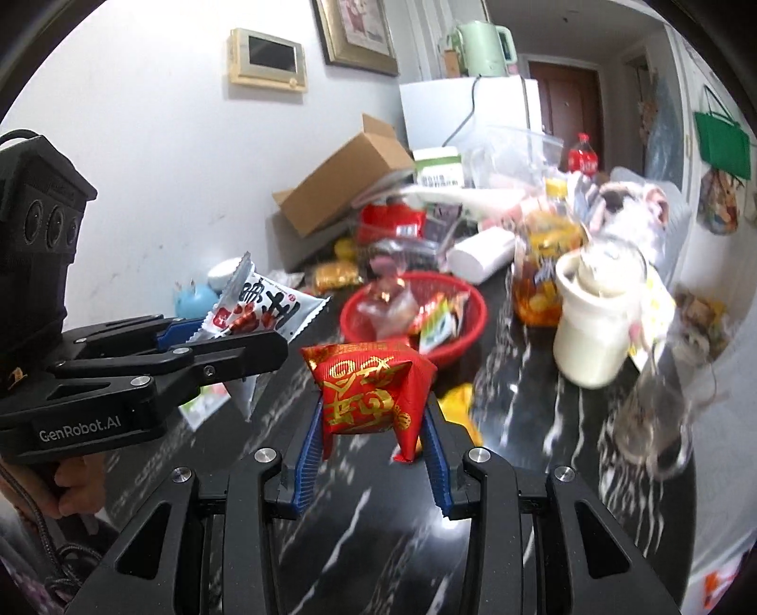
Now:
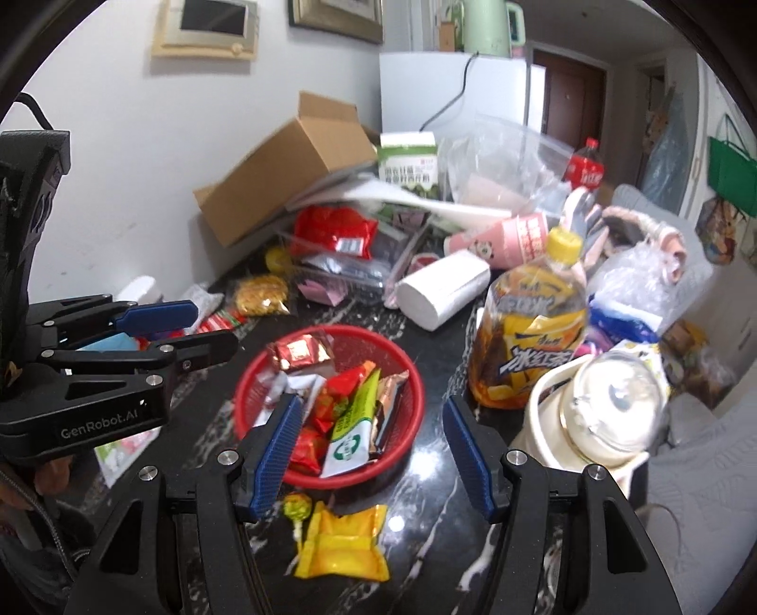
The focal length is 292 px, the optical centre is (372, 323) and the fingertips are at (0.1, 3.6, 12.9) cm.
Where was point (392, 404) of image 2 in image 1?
[463, 312]
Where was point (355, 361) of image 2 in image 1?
[429, 293]
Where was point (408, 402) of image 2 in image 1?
[474, 311]
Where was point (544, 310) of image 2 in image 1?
[554, 229]
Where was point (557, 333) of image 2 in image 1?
[566, 242]
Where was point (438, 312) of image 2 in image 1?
[483, 268]
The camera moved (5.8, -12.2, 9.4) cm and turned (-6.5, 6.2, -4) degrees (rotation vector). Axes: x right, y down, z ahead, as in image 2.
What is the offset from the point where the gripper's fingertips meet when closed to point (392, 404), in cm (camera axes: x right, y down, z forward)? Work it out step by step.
In image 1: (463, 312)
Lens distortion: small
Without the rotation = (463, 312) rotated by (6.5, -6.2, 4) degrees = (432, 285)
Disparity in y = 285 - 404 = -119 px
Pixels from centre = 285 - 323 = -38 px
Depth = (focal length · move down - pixels from centre · move ahead) / disparity = (292 · (-12.2) - (-38) · 9.4) / (-119) = (-3562.4 - (-357.2)) / (-119) = -3205.2 / (-119) = 26.9 cm
Right of the camera ≈ 1.9 cm
Down from the camera ≈ 7.7 cm
Offset = (right, down, depth) - fingertips = (1.9, 7.7, 26.9) - (0.1, 3.6, 12.9) = (1.8, 4.1, 14.0) cm
If I closed now, would that point be between the fingertips? no
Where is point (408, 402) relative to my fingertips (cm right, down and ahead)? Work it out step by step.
In image 1: (474, 311)
Lens distortion: small
Without the rotation = (474, 311) rotated by (6.5, -6.2, 4) degrees = (442, 284)
Disparity in y = 284 - 402 = -118 px
Pixels from centre = 284 - 323 = -39 px
Depth = (focal length · move down - pixels from centre · move ahead) / disparity = (292 · (-12.2) - (-39) · 9.4) / (-118) = (-3562.4 - (-366.6)) / (-118) = -3195.8 / (-118) = 27.1 cm
Right of the camera ≈ 3.4 cm
Down from the camera ≈ 7.6 cm
Offset = (right, down, depth) - fingertips = (3.4, 7.6, 27.1) - (0.1, 3.6, 12.9) = (3.3, 4.0, 14.2) cm
If I closed now, would that point be between the fingertips? no
